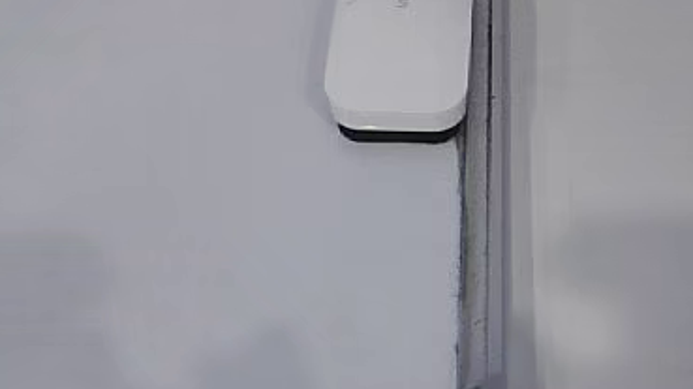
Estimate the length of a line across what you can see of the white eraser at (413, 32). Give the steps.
Actual size: about 6.0 cm
Edges: (334, 28), (471, 36)
Size in the image = sqrt((471 - 334)^2 + (36 - 28)^2) = 137 px
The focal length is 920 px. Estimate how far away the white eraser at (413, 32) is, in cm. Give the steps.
Depth = focal length * actual size / size in the image = 920 * 6.0 / 137 = 40.3 cm
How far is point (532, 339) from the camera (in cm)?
35.0
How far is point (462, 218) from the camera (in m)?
0.377
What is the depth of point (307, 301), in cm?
35.6
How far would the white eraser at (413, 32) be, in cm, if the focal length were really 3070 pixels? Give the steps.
Depth = focal length * actual size / size in the image = 3070 * 6.0 / 137 = 134.5 cm
